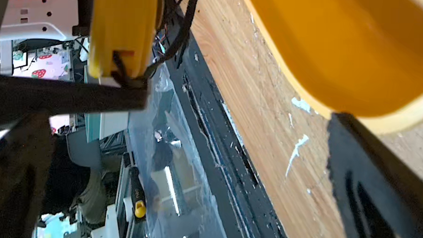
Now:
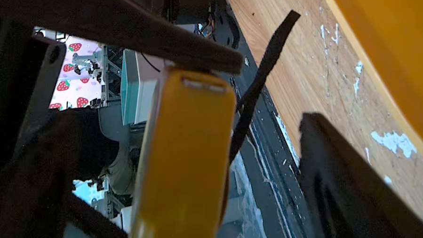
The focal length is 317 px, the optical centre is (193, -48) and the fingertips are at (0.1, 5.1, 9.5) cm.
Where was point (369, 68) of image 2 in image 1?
[270, 43]
